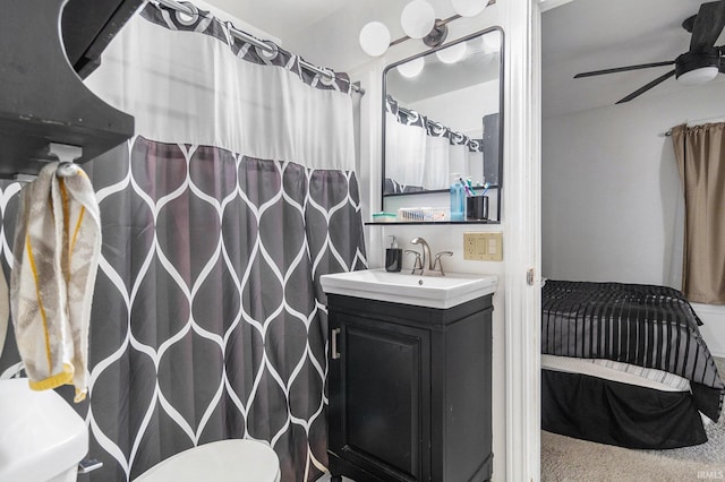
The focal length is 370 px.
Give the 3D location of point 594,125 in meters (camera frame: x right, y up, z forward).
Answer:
(2.59, 1.30, 4.14)

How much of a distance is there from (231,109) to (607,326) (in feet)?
7.43

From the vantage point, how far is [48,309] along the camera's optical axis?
1.40ft

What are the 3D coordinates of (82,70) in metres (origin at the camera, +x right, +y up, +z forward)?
(-0.47, 0.29, 0.62)

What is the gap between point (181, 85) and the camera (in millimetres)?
1312

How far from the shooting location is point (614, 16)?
2344mm

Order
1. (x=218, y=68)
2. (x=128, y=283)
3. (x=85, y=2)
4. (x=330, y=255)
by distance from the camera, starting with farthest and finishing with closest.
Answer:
(x=330, y=255) > (x=218, y=68) > (x=128, y=283) > (x=85, y=2)

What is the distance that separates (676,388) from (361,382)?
174cm

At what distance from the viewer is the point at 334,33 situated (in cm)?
211

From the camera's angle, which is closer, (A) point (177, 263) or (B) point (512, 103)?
(A) point (177, 263)

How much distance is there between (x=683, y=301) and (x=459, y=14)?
8.37 feet

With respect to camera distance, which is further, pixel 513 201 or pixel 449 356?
pixel 513 201

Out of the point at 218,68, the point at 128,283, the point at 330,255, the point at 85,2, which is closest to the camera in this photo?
the point at 85,2

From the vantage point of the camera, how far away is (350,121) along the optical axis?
193cm

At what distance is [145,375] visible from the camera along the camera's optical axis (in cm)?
118

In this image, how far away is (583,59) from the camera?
9.59 feet

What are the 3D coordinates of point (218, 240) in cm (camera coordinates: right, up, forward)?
(-53, 0, 136)

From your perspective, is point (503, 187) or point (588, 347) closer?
point (503, 187)

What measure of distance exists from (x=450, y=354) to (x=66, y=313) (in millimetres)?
1117

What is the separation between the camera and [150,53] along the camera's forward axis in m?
1.24

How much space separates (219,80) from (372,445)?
1527 millimetres

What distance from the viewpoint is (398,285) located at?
1.33 metres

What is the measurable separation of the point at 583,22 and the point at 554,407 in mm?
2447
